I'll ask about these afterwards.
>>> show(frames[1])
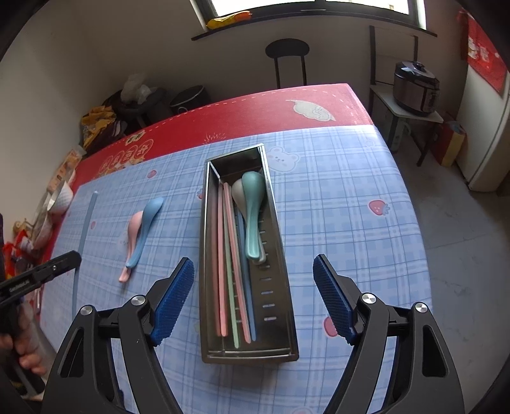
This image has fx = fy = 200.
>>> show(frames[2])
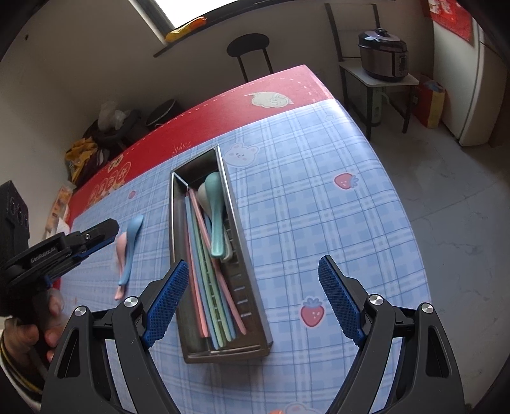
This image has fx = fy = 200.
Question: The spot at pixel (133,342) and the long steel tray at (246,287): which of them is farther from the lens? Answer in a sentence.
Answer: Given the spot at pixel (133,342) and the long steel tray at (246,287), the farther one from the lens is the long steel tray at (246,287).

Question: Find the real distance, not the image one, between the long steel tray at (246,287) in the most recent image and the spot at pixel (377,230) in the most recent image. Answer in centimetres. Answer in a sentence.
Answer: Taking depth into account, the long steel tray at (246,287) in the most recent image and the spot at pixel (377,230) in the most recent image are 15 centimeters apart.

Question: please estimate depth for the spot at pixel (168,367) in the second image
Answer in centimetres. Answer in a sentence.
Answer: The camera is separated from the spot at pixel (168,367) in the second image by 19 centimeters.

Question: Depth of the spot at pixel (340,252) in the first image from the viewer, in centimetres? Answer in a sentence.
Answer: Looking through the camera, the spot at pixel (340,252) in the first image is about 21 centimeters away.

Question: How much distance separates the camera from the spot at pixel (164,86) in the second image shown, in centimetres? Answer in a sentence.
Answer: The camera is separated from the spot at pixel (164,86) in the second image shown by 97 centimeters.

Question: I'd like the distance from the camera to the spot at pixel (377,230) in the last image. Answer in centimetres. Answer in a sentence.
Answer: From the lens, the spot at pixel (377,230) in the last image is about 18 centimeters away.

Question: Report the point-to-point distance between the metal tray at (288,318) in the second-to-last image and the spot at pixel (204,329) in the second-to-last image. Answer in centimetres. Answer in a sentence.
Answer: The spot at pixel (204,329) in the second-to-last image lies at a distance from the metal tray at (288,318) in the second-to-last image of about 9 centimeters.

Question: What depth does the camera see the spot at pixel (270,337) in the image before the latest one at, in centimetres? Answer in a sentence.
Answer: From where the picture was taken, the spot at pixel (270,337) in the image before the latest one is about 18 centimeters away.

